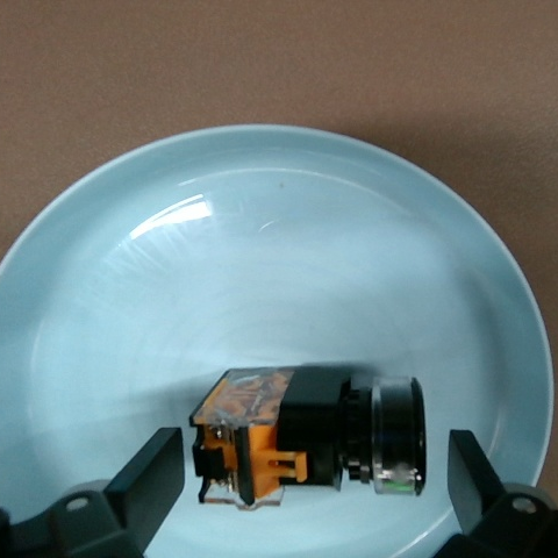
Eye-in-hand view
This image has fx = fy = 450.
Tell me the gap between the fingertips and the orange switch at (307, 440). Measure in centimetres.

~4.3 cm

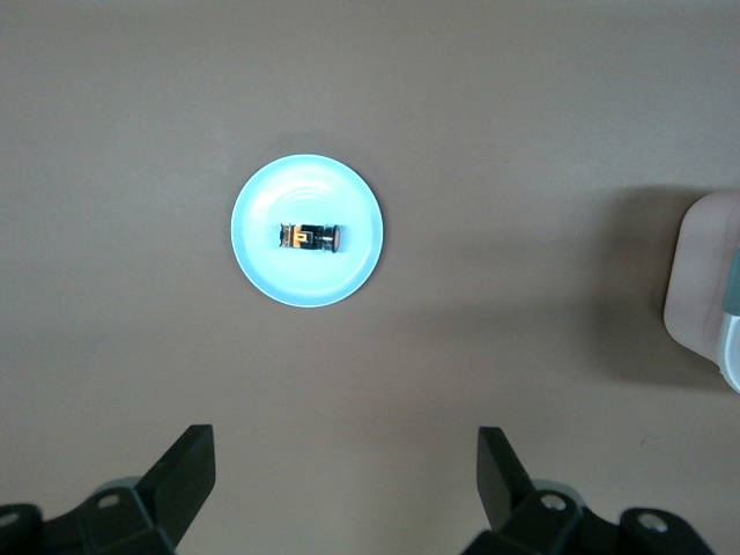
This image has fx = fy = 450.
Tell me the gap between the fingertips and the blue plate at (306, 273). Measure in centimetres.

~41.5 cm

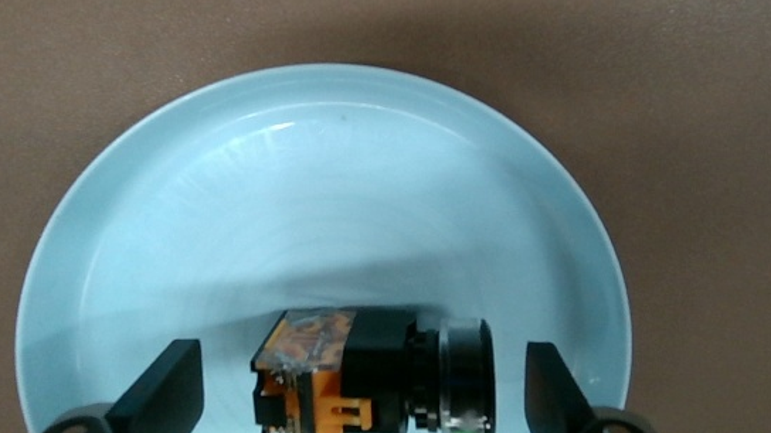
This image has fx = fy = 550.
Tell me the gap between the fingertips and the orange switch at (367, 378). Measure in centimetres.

~1.6 cm

